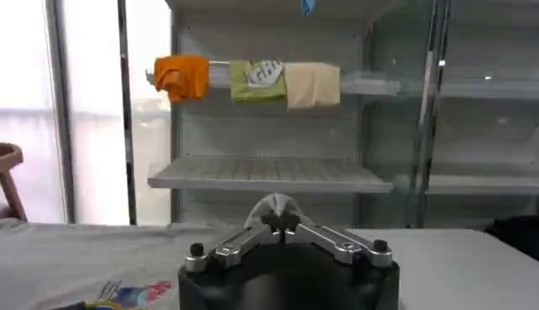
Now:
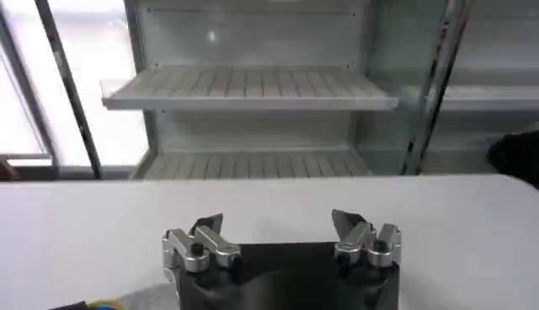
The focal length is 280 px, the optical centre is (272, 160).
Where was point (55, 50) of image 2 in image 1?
[126, 138]
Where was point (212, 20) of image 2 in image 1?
[237, 121]
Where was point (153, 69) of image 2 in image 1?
[185, 158]
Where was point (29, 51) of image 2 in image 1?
[80, 141]
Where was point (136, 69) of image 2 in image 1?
[171, 157]
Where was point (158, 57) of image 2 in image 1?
[190, 149]
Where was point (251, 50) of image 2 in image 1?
[267, 144]
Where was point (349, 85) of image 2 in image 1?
[350, 173]
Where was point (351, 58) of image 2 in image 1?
[350, 152]
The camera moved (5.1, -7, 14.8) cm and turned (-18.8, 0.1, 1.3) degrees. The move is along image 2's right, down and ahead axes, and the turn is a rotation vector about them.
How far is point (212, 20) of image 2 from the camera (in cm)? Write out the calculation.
Match in image 1: (237, 121)
Lens distortion: small
Corrected for the turn = (237, 121) rotated by (18.8, -0.1, -1.3) degrees = (231, 20)
Disparity in x = 231 - 212 = 19 px
Pixels from centre = 231 - 272 = -41 px
Depth = (focal length * move right - pixels from centre * move ahead) / disparity = (280 * 5.1 - (-41) * 14.8) / 19 = (1428 - (-606.8)) / 19 = 2034.8 / 19 = 107.1 cm
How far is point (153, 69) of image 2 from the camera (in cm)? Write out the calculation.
Match in image 1: (185, 158)
Lens distortion: small
Corrected for the turn = (185, 158) rotated by (18.8, -0.1, -1.3) degrees = (178, 65)
Disparity in x = 178 - 153 = 25 px
Pixels from centre = 178 - 272 = -94 px
Depth = (focal length * move right - pixels from centre * move ahead) / disparity = (280 * 5.1 - (-94) * 14.8) / 25 = (1428 - (-1391.2)) / 25 = 2819.2 / 25 = 112.8 cm
